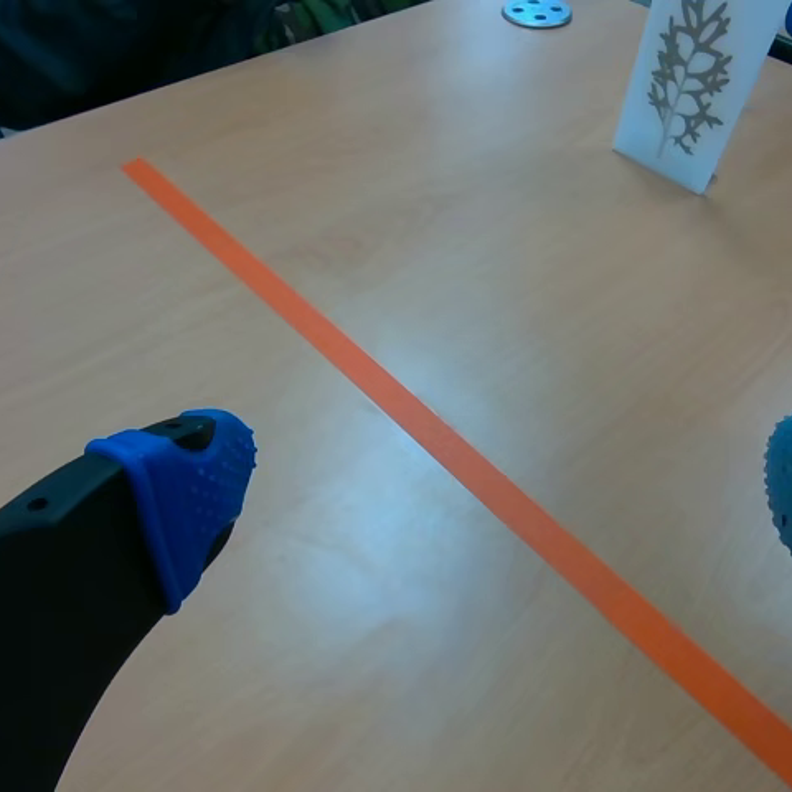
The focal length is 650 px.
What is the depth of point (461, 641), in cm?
28.0
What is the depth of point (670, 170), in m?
0.484
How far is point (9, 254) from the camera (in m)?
0.408
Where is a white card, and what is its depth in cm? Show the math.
Location: (702, 56)
Opposite edges: (638, 51), (746, 97)
Apparent size = √((746 - 638)² + (97 - 51)²) = 117 px
Actual size ≈ 8.2 cm
Depth = focal length × actual size / apparent size = 650 × 8.2 / 117 = 45.6 cm
